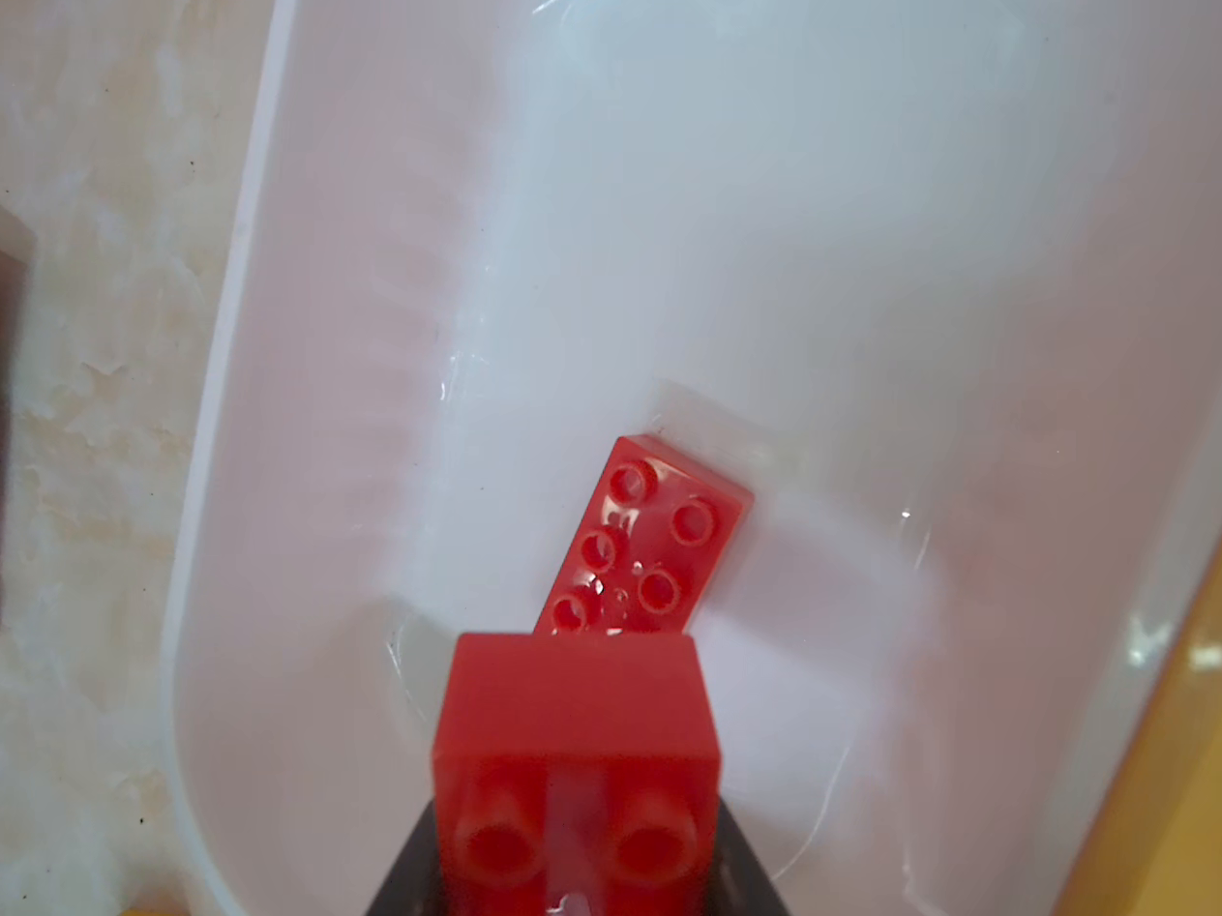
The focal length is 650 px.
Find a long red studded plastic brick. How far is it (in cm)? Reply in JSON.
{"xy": [668, 511], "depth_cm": 14.5}
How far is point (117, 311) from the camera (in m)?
0.25
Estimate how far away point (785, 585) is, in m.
0.15
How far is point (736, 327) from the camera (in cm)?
15.6
